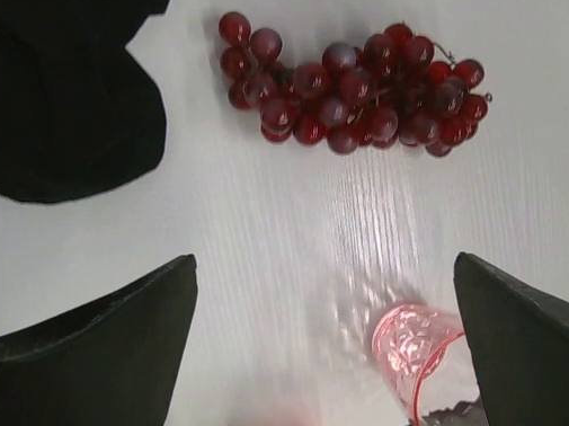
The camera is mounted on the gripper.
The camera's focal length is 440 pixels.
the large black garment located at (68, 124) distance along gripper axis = 10 cm.
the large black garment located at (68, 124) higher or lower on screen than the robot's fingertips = Higher.
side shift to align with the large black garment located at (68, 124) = Left 13 cm.
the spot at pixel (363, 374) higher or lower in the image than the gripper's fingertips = Lower.
